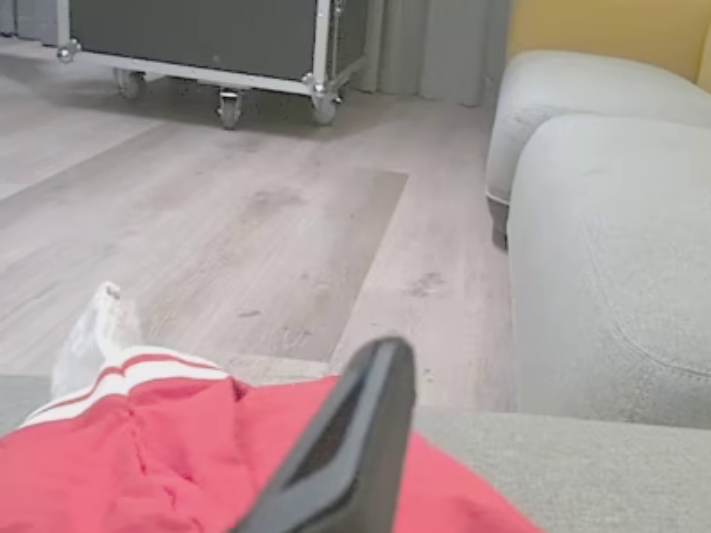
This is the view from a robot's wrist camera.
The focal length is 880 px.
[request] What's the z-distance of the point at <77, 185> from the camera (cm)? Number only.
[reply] 201.6
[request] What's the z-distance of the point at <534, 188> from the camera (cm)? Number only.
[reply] 123.8
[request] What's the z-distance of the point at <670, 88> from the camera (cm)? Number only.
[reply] 213.0
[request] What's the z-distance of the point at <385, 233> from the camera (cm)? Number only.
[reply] 189.4
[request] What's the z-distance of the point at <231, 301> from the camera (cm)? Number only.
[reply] 148.3
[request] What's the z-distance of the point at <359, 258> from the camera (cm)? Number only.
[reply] 172.6
